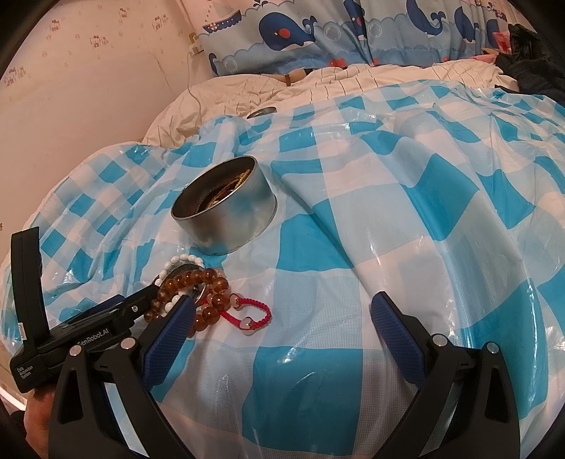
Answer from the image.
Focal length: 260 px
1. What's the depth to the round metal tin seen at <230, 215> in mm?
The scene depth at the round metal tin seen at <230, 215> is 138 mm.
